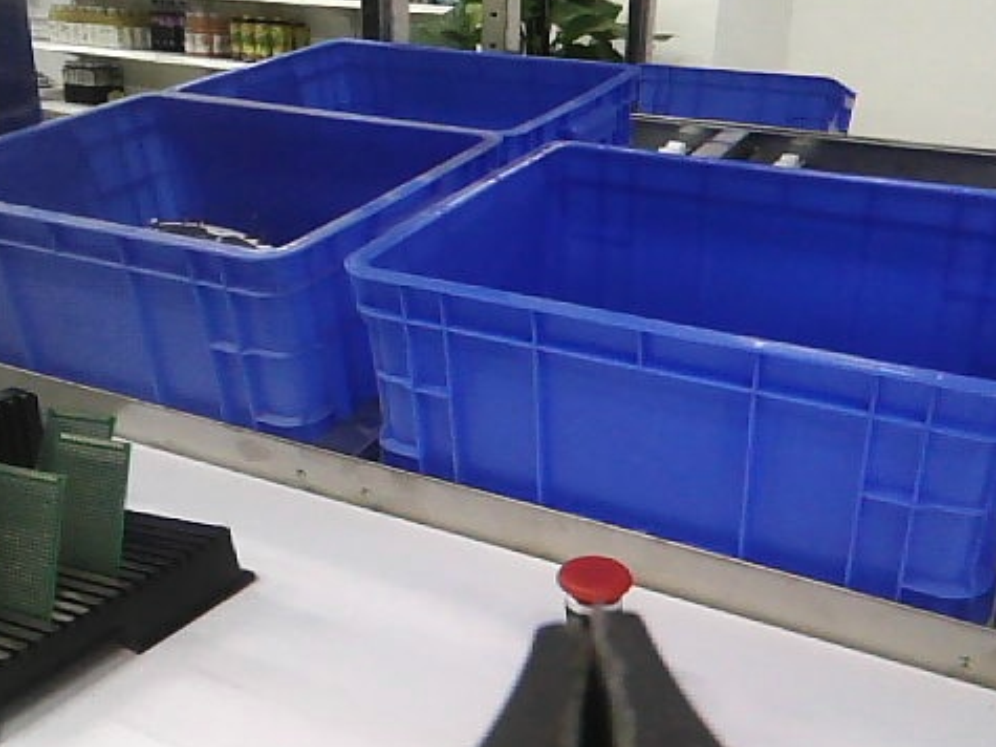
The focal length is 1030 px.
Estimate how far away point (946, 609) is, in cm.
59.0
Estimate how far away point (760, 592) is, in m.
0.623
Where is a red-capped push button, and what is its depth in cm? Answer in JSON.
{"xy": [594, 582], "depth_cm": 52.1}
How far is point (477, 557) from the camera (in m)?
0.683
